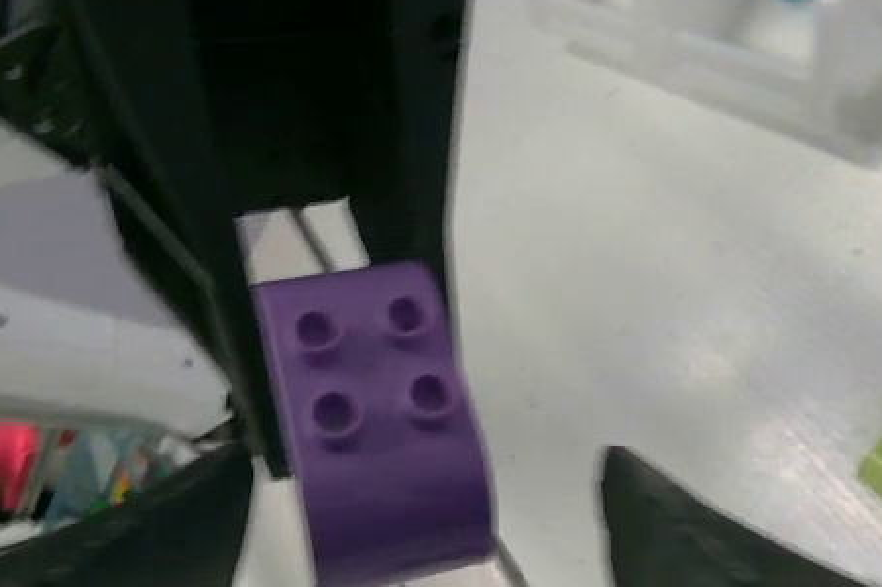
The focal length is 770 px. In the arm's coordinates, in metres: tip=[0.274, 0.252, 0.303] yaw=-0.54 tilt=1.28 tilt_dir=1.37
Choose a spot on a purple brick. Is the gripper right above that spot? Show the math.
Purple brick: pixel (382, 434)
Spot straight below the gripper: (423, 458)
Error right in the picture ≈ 0.011 m, ignoring height (the point only appears left of the landing spot because of the viewpoint)
Error up in the picture ≈ 0.002 m
Picture right, in the arm's axes = (cos(yaw), sin(yaw)) = (cos(-0.54), sin(-0.54)) = (0.858, -0.514)
Picture up, in the arm's axes = (-sin(yaw), cos(yaw)) = (0.514, 0.858)
Move = error right × picture right + error up × picture up = 0.011 × (0.858, -0.514) + 0.002 × (0.514, 0.858) = (0.010, -0.004) m
New position = tip + move = (0.274, 0.252) + (0.010, -0.004) = (0.284, 0.248) m
Length of the move = √(0.010² + (-0.004)²) = 0.011 m
Lined up (within 0.02 m)? 0.011 < 0.02, so yes
